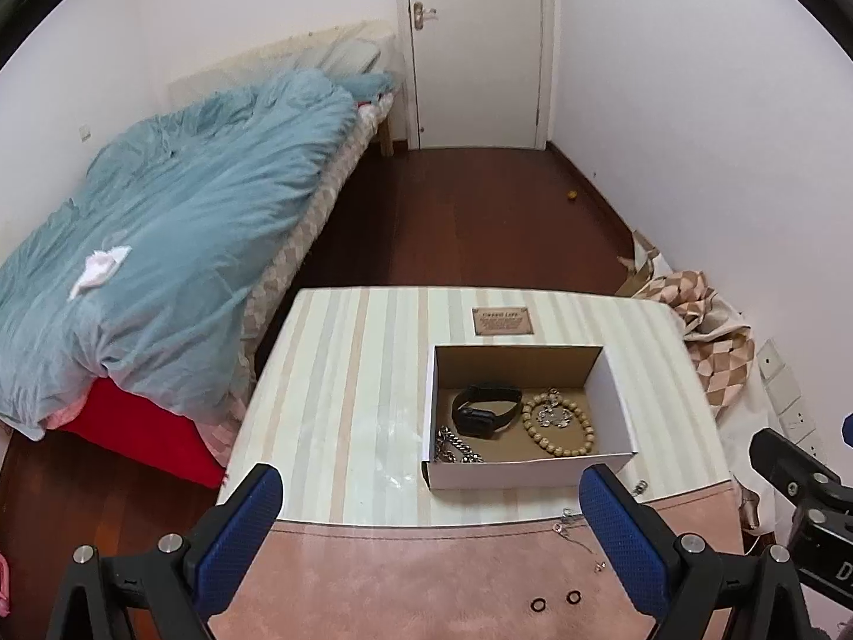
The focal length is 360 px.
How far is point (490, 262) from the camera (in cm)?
127.0
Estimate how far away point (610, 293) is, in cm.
115.7
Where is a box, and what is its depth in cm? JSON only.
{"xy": [581, 374], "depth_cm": 36.8}
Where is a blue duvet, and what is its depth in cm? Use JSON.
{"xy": [205, 188], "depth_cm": 53.1}
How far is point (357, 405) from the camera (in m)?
0.39
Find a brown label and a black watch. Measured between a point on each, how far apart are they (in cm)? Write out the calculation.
Brown label: at (493, 321), depth ≈ 46.0 cm
Black watch: at (473, 422), depth ≈ 34.3 cm
Difference in the image plane ≈ 11.7 cm
Depth difference = 46.0 - 34.3 = 11.7 cm
Straight-line distance = √(difference in the image plane² + depth difference²) = √(11.7² + 11.7²) = 16.5 cm
